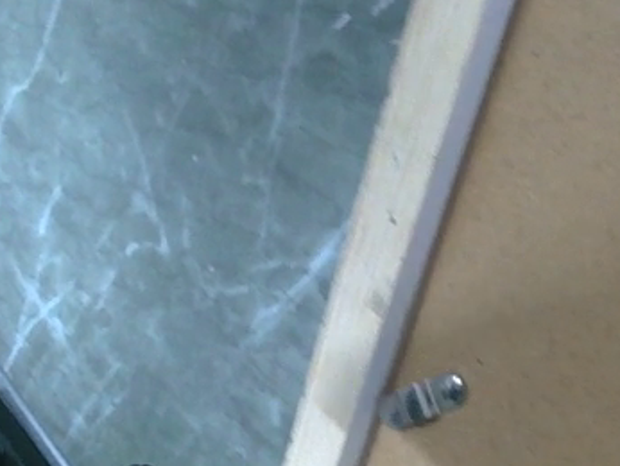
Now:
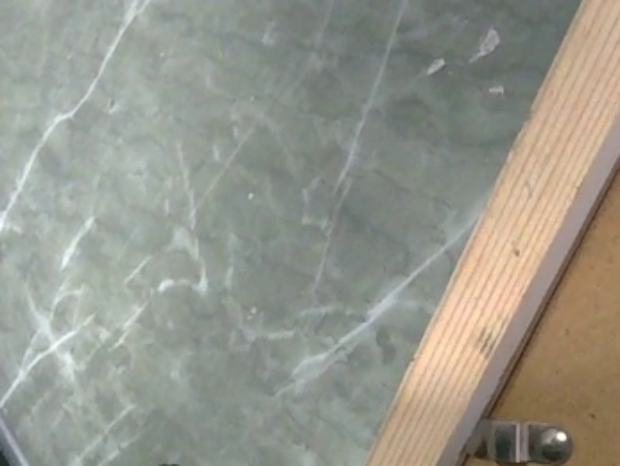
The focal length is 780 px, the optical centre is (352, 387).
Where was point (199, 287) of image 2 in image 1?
[162, 249]
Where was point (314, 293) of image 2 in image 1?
[261, 248]
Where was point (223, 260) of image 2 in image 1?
[178, 222]
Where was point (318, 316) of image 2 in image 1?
[267, 271]
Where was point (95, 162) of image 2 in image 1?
[54, 132]
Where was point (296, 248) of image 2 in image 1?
[240, 207]
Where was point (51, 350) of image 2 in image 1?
[41, 316]
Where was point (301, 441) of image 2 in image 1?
[267, 389]
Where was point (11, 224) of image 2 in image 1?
out of view
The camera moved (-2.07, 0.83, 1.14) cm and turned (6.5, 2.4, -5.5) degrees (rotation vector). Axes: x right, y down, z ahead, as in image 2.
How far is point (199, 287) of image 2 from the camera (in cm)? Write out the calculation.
Same point in image 1: (162, 249)
Lens distortion: small
Without the rotation = (162, 249) rotated by (-6.5, -2.4, 5.5) degrees = (140, 319)
Shift in x = 140 − 199 = -59 px
Pixels from centre = 140 − 352 = -212 px
Depth = (focal length × move right − pixels from centre × move ahead) / shift = (780 × (-2.07) − (-212) × 1.14) / (-59) = (-1614.6 − (-241.68)) / (-59) = -1372.92 / (-59) = 23.3 cm
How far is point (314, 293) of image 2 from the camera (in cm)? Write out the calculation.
Same point in image 1: (261, 248)
Lens distortion: small
Without the rotation = (261, 248) rotated by (-6.5, -2.4, 5.5) degrees = (239, 328)
Shift in x = 239 − 314 = -75 px
Pixels from centre = 239 − 352 = -113 px
Depth = (focal length × move right − pixels from centre × move ahead) / shift = (780 × (-2.07) − (-113) × 1.14) / (-75) = (-1614.6 − (-128.82)) / (-75) = -1485.78 / (-75) = 19.8 cm
